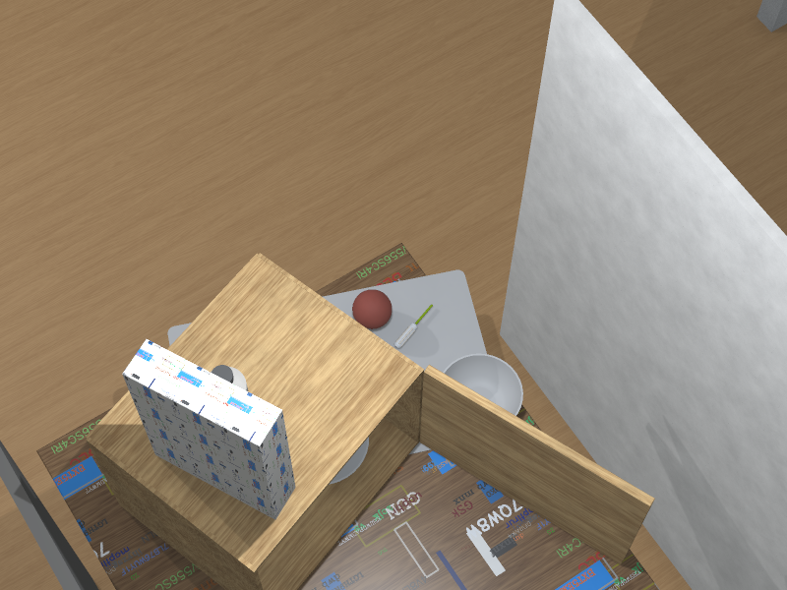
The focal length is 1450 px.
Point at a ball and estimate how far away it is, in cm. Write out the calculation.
Pixel: (372, 309)
Endpoints: (358, 295), (386, 323)
Size in pixels = √((386 − 358)² + (323 − 295)²) = 40 px
Real size ≈ 6.5 cm
Depth = focal length × real size / size in pixels = 1450 × 6.5 / 40 = 235.6 cm
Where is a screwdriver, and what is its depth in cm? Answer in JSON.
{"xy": [409, 330], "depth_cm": 242.0}
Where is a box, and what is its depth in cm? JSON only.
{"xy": [211, 428], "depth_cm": 177.0}
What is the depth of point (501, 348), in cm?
321.0
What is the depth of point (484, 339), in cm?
322.0
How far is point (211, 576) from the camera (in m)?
2.227
